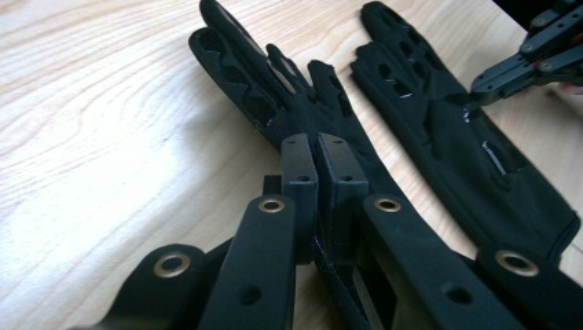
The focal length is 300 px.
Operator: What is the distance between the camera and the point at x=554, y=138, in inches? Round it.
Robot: 11 in.
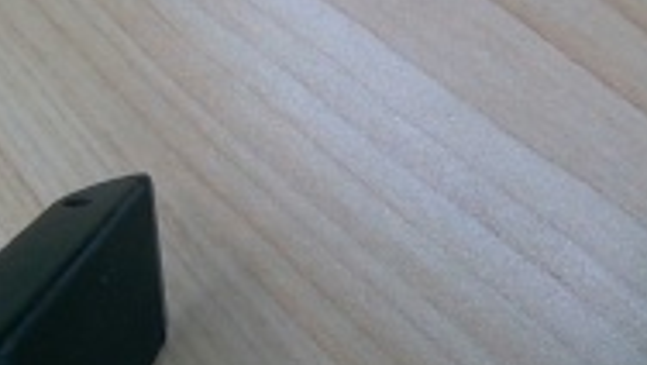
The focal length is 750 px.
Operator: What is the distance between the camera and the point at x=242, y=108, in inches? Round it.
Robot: 5 in.
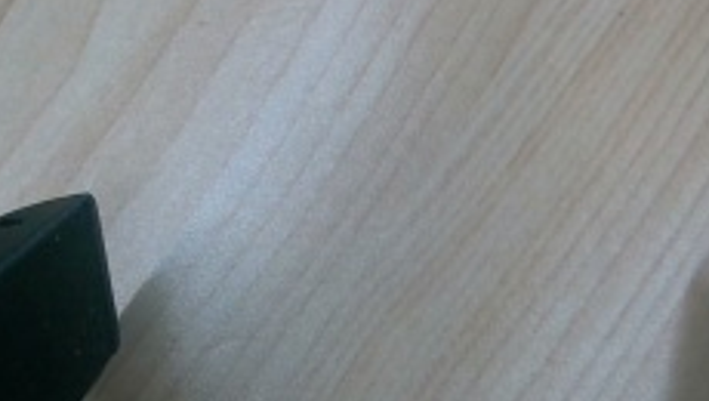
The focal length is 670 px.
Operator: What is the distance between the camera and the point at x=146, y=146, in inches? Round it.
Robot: 4 in.
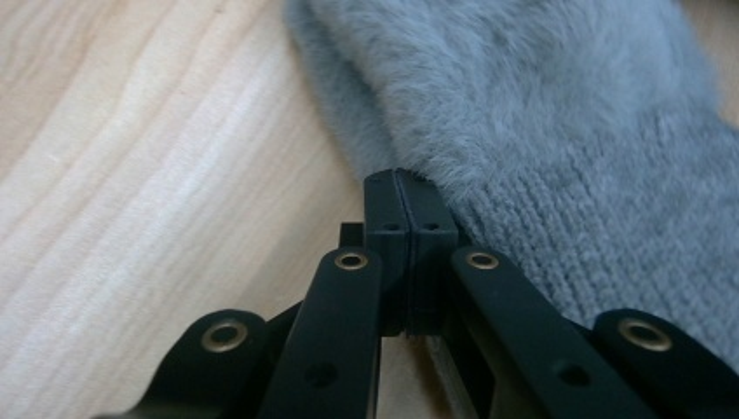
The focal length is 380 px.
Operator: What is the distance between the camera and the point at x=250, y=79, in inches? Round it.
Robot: 6 in.
